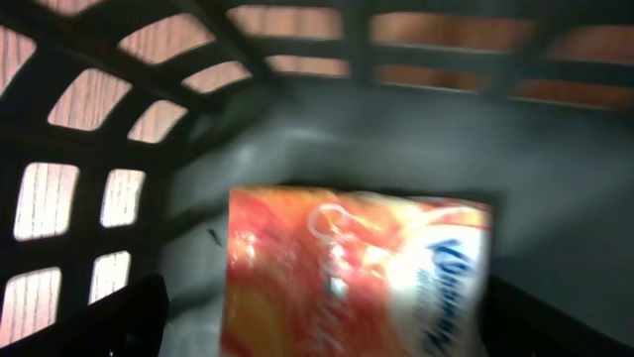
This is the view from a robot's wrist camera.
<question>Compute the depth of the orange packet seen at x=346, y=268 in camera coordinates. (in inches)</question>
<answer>About 3.5 inches.</answer>
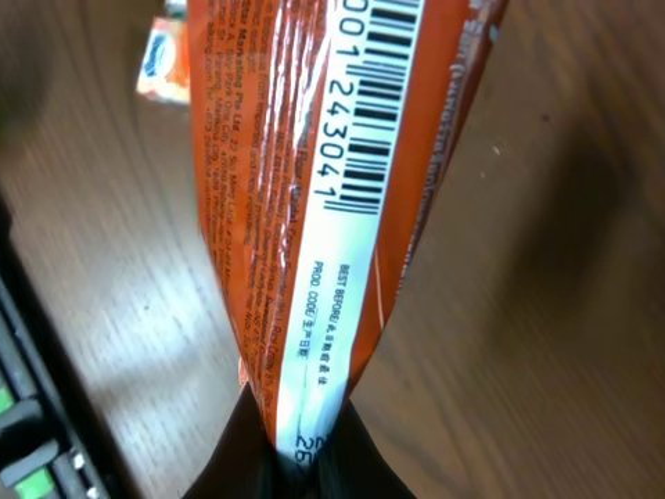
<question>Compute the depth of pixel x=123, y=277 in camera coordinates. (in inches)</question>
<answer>About 12.3 inches.</answer>
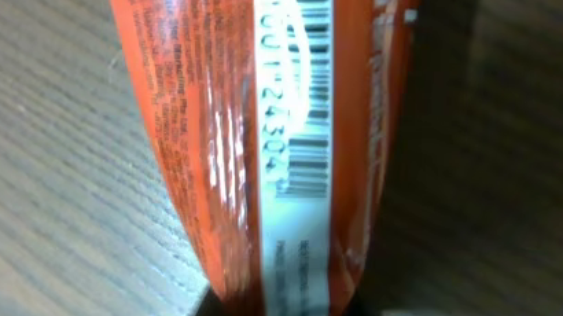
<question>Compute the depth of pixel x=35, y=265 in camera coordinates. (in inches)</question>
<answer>About 5.1 inches.</answer>
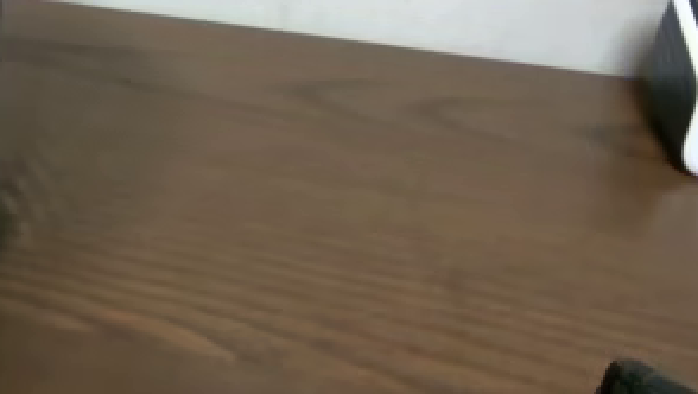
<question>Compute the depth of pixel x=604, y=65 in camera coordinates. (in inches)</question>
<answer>About 24.5 inches.</answer>
